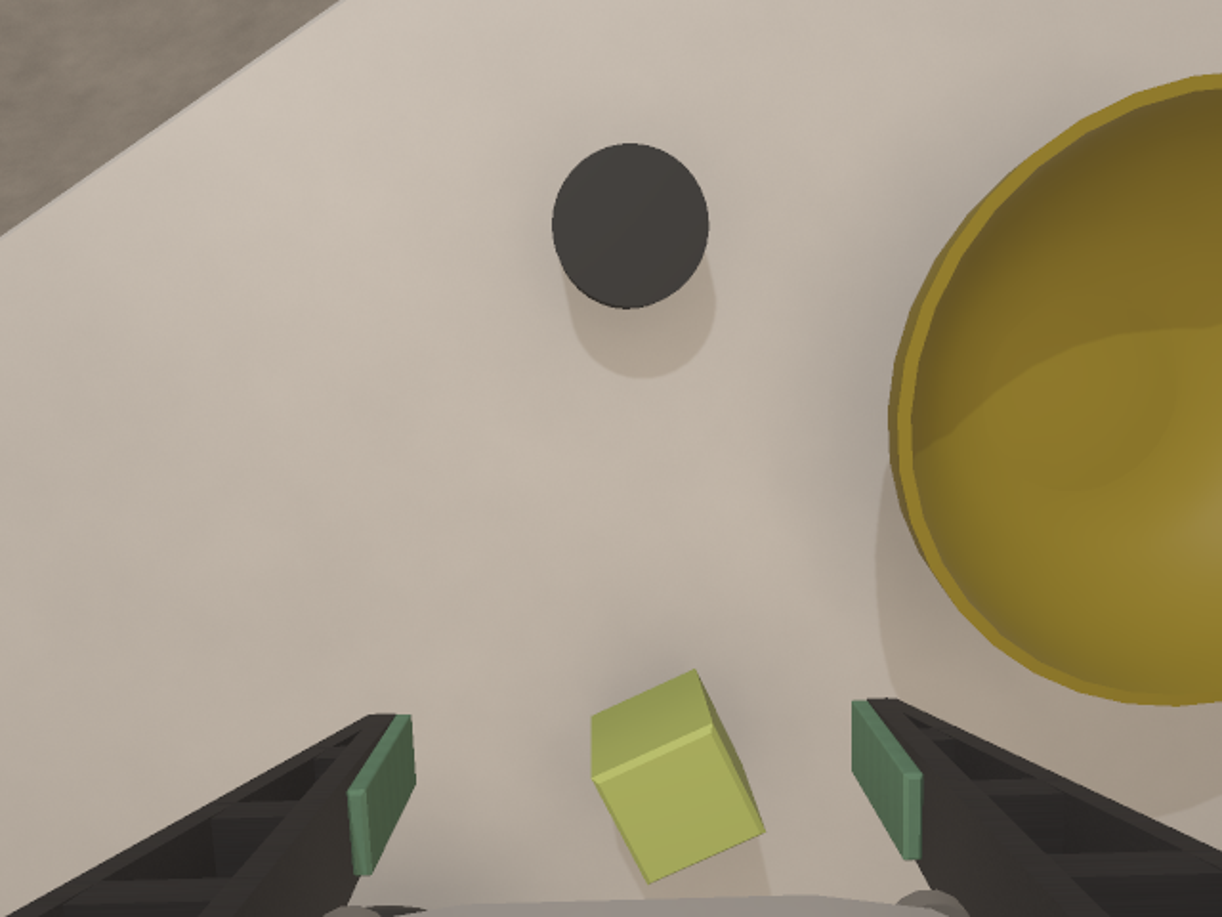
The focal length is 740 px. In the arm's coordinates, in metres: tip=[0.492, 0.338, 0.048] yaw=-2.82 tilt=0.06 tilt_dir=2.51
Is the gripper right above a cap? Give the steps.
Cap: pixel (631, 226)
Spot straight below the gripper: (611, 539)
Gap right in the image ≈ 0.008 m
Gap up in the image ≈ 0.085 m
Image right, in the arm's axes = (cos(yaw), sin(yaw)) = (cos(-2.82), sin(-2.82)) = (-0.949, -0.316)
Image up, in the arm's axes = (-sin(yaw), cos(yaw)) = (0.316, -0.949)
Move = gap right × image right + gap up × image up = 0.008 × (-0.949, -0.316) + 0.085 × (0.316, -0.949) = (0.019, -0.083) m
New position = tip + move = (0.492, 0.338) + (0.019, -0.083) = (0.511, 0.255) m
Distance to move = √(0.019² + (-0.083)²) = 0.085 m
Lined up (within 0.02 m)? 0.085 ≥ 0.02, so no
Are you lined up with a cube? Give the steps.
Cube: pixel (673, 778)
Spot straight below the gripper: (611, 539)
Gap right in the image ≈ 0.014 m
Gap up in the image ≈ -0.054 m
Image right, in the arm's axes = (cos(yaw), sin(yaw)) = (cos(-2.82), sin(-2.82)) = (-0.949, -0.316)
Image up, in the arm's axes = (-sin(yaw), cos(yaw)) = (0.316, -0.949)
Move = gap right × image right + gap up × image up = 0.014 × (-0.949, -0.316) + (-0.054) × (0.316, -0.949) = (-0.030, 0.047) m
New position = tip + move = (0.492, 0.338) + (-0.030, 0.047) = (0.462, 0.385) m
Distance to move = √((-0.030)² + 0.047²) = 0.056 m
Lined up (within 0.02 m)? 0.056 ≥ 0.02, so no
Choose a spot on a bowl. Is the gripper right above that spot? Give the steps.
Bowl: pixel (1079, 405)
Spot straight below the gripper: (611, 539)
Gap right in the image ≈ 0.132 m
Gap up in the image ≈ 0.034 m
Image right, in the arm's axes = (cos(yaw), sin(yaw)) = (cos(-2.82), sin(-2.82)) = (-0.949, -0.316)
Image up, in the arm's axes = (-sin(yaw), cos(yaw)) = (0.316, -0.949)
Move = gap right × image right + gap up × image up = 0.132 × (-0.949, -0.316) + 0.034 × (0.316, -0.949) = (-0.115, -0.074) m
New position = tip + move = (0.492, 0.338) + (-0.115, -0.074) = (0.377, 0.264) m
Distance to move = √((-0.115)² + (-0.074)²) = 0.137 m
Lined up (within 0.02 m)? 0.137 ≥ 0.02, so no
